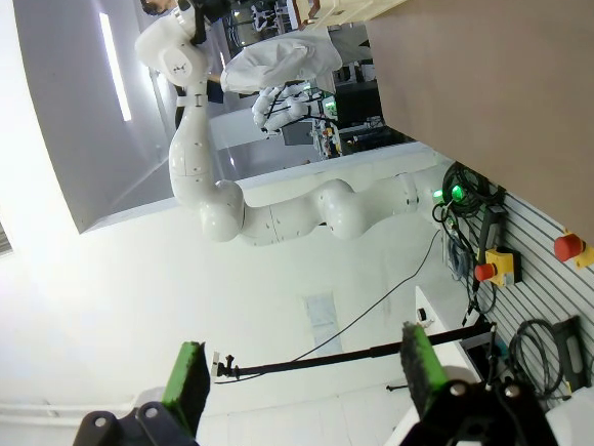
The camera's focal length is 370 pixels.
<question>Does pixel column 512, row 217 appear closer to the camera than pixel column 428, row 22 in this picture? Reply YES or NO.</question>
<answer>NO.</answer>
<question>What is the distance between the camera and pixel column 152, row 230? Round it.</question>
<answer>7 feet.</answer>
<question>Give me the range from the camera to pixel column 110, row 289. Round it.</question>
<answer>7 feet.</answer>
<question>Depth estimate for pixel column 393, row 404, please. Round it.</question>
<answer>8 feet.</answer>
<question>Please report the distance between the lens and pixel column 143, row 341. Round it.</question>
<answer>8 feet.</answer>
<question>Distance of pixel column 185, row 331 from the lens? Round it.</question>
<answer>8 feet.</answer>
<question>In three-dimensional space, how far apart are pixel column 393, row 404 and pixel column 185, row 331? Round it.</question>
<answer>5 feet.</answer>
<question>If I drew a straight line from pixel column 110, row 289 to pixel column 428, row 22, how long would it be? Round it.</question>
<answer>8 feet.</answer>
